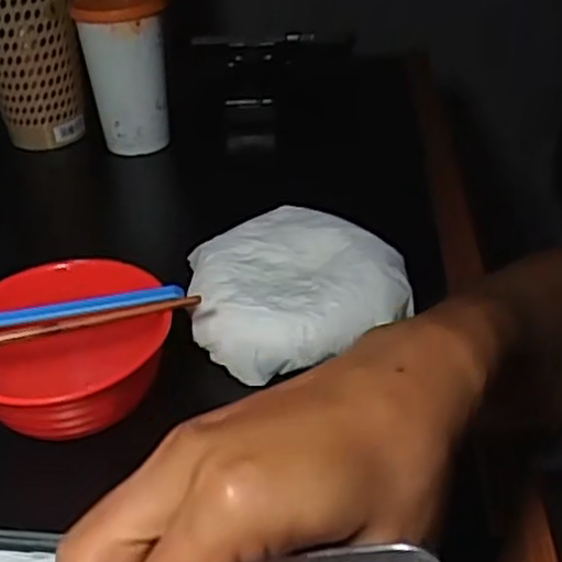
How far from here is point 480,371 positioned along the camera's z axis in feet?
0.87

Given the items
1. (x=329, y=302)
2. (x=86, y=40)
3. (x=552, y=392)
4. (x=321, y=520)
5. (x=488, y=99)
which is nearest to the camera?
(x=321, y=520)

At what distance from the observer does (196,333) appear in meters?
0.42

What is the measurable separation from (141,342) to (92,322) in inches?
1.03

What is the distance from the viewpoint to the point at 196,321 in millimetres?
420

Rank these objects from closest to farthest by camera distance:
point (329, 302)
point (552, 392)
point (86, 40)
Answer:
point (552, 392), point (329, 302), point (86, 40)

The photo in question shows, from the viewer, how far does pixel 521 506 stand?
333 millimetres

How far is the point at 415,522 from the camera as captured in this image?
0.768 feet

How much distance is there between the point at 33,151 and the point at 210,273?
0.31 m

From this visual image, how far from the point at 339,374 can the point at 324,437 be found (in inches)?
1.21

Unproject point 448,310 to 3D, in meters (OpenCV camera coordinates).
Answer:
(0.064, 0.011, 0.300)

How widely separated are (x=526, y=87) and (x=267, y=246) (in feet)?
2.06

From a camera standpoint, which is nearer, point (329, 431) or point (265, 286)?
point (329, 431)

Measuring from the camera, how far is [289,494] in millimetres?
218

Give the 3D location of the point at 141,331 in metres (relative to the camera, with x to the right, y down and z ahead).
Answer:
(-0.070, 0.025, 0.384)

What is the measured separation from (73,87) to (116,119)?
6.0cm

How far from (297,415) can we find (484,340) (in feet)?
0.27

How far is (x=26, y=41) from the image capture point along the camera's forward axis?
60.3 cm

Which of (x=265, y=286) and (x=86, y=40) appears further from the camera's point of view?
(x=86, y=40)

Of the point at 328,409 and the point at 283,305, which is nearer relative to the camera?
the point at 328,409

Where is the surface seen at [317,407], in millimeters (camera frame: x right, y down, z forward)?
(11, 39, 240)

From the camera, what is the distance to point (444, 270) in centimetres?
100.5

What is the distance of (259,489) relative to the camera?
215mm
